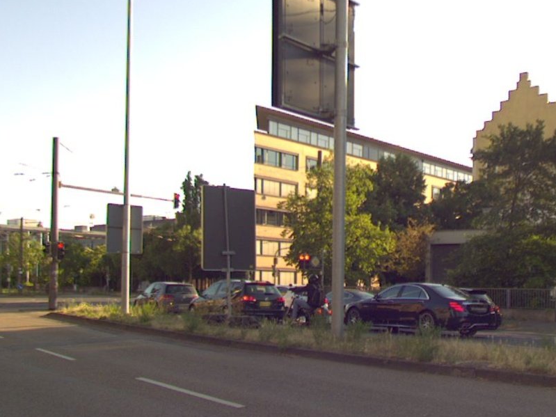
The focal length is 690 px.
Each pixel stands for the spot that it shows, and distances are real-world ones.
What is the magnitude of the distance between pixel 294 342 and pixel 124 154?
1255 centimetres

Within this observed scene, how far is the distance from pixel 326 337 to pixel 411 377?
3.08 meters

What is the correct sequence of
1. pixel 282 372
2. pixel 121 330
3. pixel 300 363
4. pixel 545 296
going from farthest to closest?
pixel 545 296 → pixel 121 330 → pixel 300 363 → pixel 282 372

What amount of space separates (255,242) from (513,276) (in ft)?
53.5

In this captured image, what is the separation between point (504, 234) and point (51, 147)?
2130 cm

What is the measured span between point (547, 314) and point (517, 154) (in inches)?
292

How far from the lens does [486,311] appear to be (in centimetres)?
1867

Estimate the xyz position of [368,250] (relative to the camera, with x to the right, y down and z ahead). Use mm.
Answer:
(5526, 2474, 41740)

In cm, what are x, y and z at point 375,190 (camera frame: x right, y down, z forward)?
(717, -124, 5049)

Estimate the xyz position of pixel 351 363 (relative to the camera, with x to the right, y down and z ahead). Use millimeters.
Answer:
(1256, 2566, 11651)

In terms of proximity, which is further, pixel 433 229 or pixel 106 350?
pixel 433 229

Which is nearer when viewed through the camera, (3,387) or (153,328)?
(3,387)

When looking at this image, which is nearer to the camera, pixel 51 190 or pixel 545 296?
pixel 545 296

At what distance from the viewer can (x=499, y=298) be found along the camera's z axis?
2973 cm

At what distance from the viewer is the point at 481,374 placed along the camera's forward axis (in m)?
9.60

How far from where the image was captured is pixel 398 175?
56.1m

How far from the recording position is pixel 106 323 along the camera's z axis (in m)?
21.9

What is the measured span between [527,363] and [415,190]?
154ft

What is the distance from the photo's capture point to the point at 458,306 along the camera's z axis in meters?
18.2

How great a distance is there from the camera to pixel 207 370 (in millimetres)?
11478

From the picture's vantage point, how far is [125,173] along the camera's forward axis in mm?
23913

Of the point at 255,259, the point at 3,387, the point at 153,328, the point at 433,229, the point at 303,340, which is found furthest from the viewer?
the point at 433,229

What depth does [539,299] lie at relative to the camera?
28476 mm
